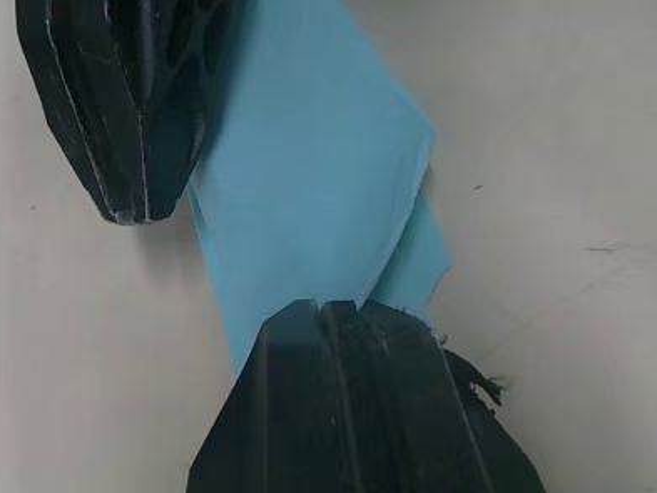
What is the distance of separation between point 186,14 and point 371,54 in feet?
0.113

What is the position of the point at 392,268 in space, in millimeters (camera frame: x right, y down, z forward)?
(9, 3, 98)

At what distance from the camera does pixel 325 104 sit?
0.110 metres

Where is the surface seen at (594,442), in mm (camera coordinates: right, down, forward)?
(36, 26, 90)

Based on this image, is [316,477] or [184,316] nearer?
[316,477]

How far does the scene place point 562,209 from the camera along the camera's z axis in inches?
4.05

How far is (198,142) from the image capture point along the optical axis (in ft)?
0.339

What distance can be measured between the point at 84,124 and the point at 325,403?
0.054m

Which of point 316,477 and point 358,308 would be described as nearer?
point 316,477

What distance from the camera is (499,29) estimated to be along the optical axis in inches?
4.62

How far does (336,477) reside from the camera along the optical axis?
0.188 ft

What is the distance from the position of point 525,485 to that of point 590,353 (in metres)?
0.036

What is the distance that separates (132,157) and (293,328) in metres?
0.037

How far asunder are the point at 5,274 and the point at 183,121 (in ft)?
0.177

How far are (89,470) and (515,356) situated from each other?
0.069m

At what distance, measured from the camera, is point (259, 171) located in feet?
0.354

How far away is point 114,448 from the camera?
0.104 meters

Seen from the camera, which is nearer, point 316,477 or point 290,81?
point 316,477

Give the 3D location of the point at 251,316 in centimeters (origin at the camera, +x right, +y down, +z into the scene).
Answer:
(-1.2, 1.1, 10.0)

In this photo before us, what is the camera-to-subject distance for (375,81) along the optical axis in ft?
0.366

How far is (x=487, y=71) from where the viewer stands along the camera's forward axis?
0.114 meters
